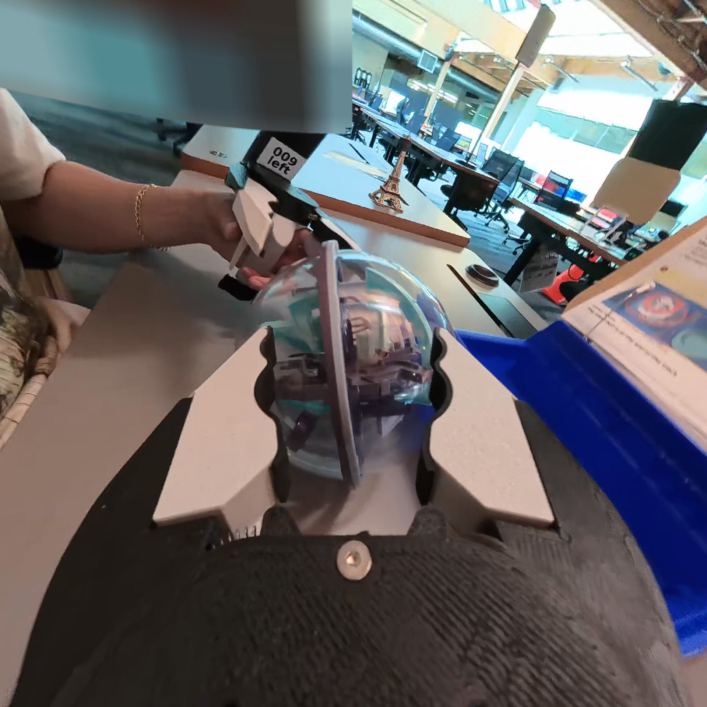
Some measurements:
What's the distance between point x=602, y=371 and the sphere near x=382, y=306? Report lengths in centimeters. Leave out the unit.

32.0

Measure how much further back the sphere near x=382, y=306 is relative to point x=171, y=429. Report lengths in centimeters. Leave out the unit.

7.8

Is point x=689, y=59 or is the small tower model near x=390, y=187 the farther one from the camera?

point x=689, y=59

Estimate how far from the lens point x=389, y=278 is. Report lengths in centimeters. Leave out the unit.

16.9

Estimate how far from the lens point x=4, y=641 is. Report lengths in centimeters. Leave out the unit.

13.3

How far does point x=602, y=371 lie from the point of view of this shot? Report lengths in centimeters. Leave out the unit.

33.3

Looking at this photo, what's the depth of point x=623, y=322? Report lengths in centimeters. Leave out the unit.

35.0

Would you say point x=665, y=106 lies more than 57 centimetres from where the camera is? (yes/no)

yes

